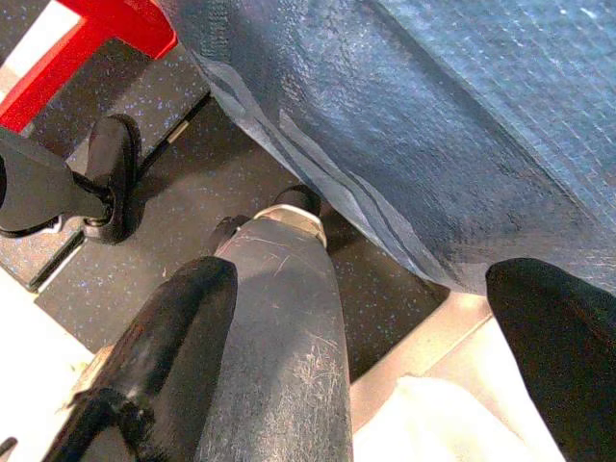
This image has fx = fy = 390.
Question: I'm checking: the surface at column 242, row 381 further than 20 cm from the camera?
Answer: no

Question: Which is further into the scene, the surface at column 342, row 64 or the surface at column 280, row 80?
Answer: the surface at column 280, row 80

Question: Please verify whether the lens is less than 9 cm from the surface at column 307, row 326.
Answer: no

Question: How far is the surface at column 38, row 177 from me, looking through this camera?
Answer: about 36.0 cm

